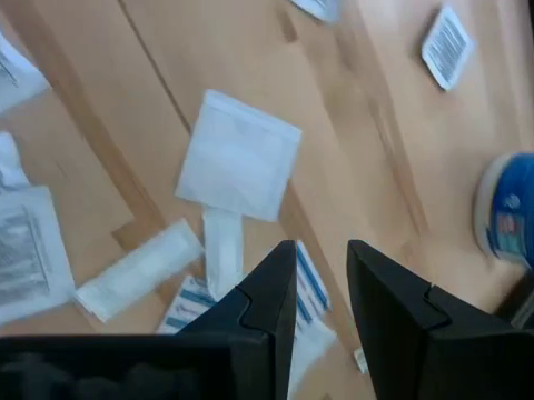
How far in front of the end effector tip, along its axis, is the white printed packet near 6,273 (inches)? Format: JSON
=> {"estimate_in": 1.3}
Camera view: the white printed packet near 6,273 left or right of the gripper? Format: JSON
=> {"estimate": "left"}
